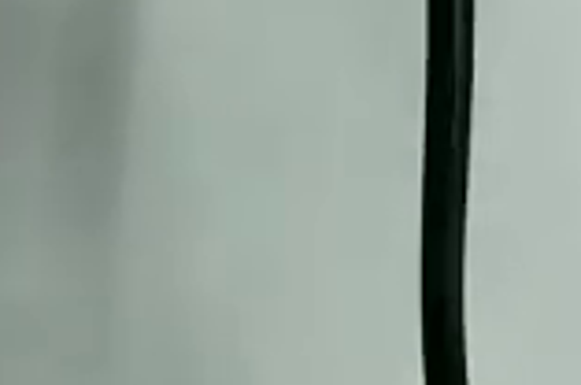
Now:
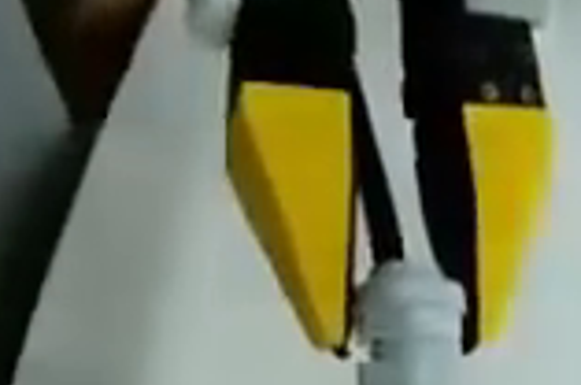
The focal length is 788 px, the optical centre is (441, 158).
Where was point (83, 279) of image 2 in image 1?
out of view
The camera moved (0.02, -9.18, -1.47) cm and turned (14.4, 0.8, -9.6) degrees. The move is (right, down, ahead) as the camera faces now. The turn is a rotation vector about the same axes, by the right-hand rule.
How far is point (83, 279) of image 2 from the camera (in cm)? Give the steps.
Match in image 1: out of view, so can't triangulate
Depth ~ 30.0 cm
